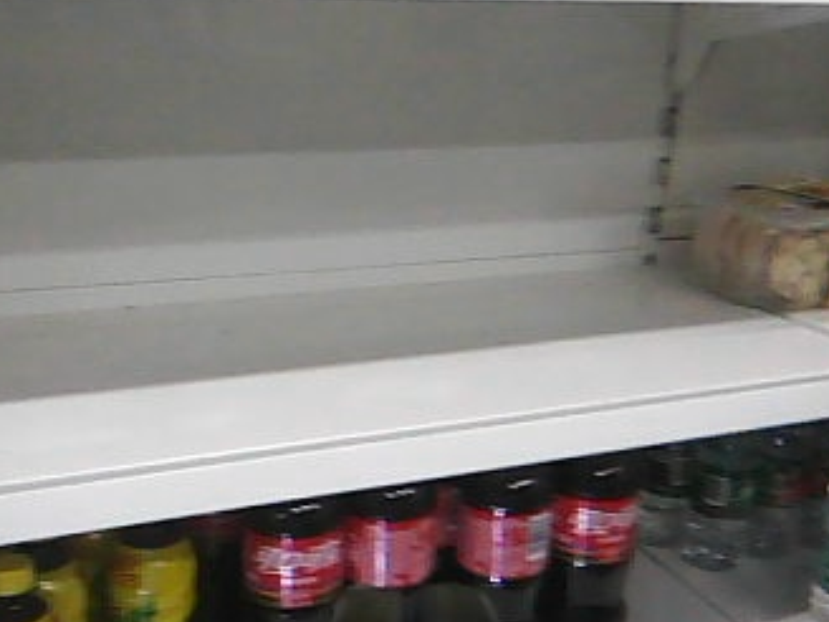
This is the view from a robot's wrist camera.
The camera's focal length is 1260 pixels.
I'm curious how wide the red label at (296, 572) is. I need it in inches.
2.9

